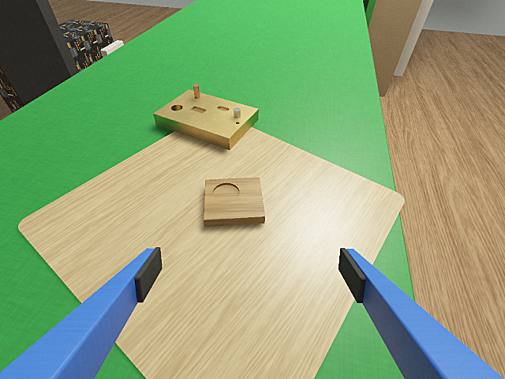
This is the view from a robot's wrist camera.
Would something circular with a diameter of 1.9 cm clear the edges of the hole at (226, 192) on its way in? yes
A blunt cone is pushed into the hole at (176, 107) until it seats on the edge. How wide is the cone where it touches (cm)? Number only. 1.8
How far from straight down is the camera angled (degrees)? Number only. 44
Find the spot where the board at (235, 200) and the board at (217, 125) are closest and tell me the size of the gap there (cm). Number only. 6.9
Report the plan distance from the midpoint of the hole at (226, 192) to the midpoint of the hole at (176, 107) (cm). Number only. 19.2
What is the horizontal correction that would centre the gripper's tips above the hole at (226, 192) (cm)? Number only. 14.9
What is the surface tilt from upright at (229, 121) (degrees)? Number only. 90
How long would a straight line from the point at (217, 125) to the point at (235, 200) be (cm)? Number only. 13.8
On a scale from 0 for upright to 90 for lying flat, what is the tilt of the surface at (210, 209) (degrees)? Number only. 90
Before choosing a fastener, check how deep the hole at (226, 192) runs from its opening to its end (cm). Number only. 0.3
